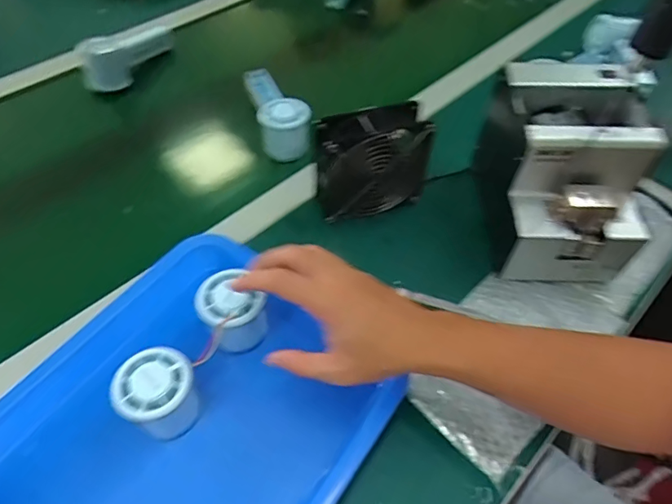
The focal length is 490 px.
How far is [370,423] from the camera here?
1.432ft

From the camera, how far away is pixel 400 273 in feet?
1.845

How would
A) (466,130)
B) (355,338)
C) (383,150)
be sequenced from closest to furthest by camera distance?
(355,338)
(383,150)
(466,130)

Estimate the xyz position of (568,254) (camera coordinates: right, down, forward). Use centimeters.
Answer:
(22.8, 0.2, 48.0)

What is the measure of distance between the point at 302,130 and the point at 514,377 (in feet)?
1.239

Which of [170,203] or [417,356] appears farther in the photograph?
[170,203]

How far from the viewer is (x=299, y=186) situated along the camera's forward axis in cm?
56.8

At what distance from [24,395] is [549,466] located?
54.3 cm

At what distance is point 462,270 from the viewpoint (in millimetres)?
581

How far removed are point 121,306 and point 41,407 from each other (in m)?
0.107

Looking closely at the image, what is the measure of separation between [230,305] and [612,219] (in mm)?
361

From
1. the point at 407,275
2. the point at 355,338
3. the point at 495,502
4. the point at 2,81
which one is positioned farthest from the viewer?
the point at 2,81

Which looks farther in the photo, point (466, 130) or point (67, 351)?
point (466, 130)

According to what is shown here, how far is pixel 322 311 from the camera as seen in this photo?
13.88 inches

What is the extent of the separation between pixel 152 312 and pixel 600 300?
45.6 centimetres

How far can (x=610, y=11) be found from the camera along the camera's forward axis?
0.767 metres

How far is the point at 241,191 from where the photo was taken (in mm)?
1235

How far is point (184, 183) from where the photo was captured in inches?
50.42

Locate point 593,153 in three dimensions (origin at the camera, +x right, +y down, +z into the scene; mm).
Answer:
(233, -89, 446)

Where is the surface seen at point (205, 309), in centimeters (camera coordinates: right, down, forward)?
(-11.2, 4.9, 42.0)

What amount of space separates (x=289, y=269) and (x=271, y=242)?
0.181 meters

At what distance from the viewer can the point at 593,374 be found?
0.364m

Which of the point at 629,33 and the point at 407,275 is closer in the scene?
the point at 407,275
